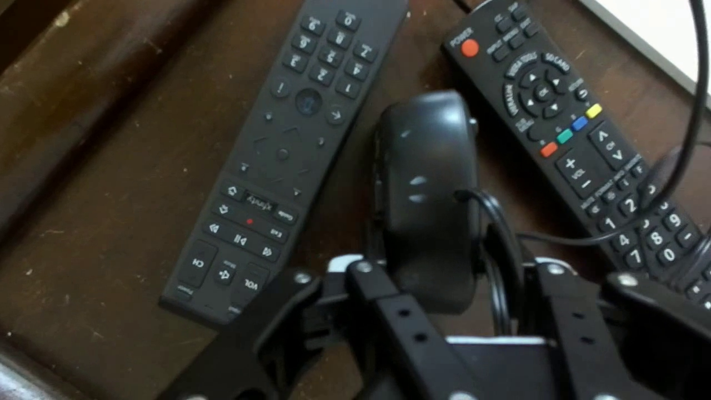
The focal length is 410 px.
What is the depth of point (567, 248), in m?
0.222
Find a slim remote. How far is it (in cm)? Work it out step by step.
Pixel: (235, 253)
Edge pixels: (241, 131), (326, 172)
Size in the image = sqrt((326 - 241)^2 + (172 - 131)^2) = 94 px
True size: about 4.2 cm
Depth = focal length * true size / size in the image = 410 * 4.2 / 94 = 18.3 cm
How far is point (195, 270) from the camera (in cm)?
17.5
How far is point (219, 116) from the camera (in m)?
0.203
